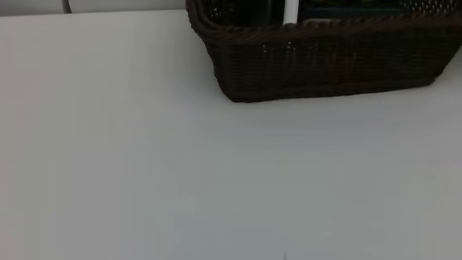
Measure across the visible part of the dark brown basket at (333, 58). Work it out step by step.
True size ≈ 24.2 cm
Opposite edges: (207, 51), (456, 51)
Apparent size = 456 - 207 = 249 px
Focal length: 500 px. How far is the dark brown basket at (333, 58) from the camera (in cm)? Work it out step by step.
Distance from the camera = focal length · true size / apparent size = 500 · 24.2 / 249 = 48.6 cm
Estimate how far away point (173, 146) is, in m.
0.495
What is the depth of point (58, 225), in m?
0.443
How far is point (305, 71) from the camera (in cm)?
49.4
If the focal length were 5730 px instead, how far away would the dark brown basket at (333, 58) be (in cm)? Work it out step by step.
Distance from the camera = focal length · true size / apparent size = 5730 · 24.2 / 249 = 556.9 cm
